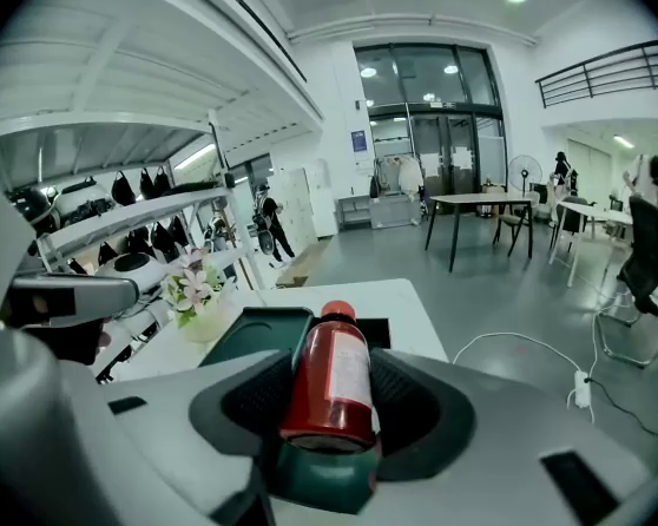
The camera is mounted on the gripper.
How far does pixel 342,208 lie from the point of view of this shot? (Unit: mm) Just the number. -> 4098
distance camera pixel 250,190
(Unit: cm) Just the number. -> 464
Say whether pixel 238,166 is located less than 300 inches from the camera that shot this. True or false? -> True
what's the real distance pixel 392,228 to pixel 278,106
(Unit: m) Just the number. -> 3.04
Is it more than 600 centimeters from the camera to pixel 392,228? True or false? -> False
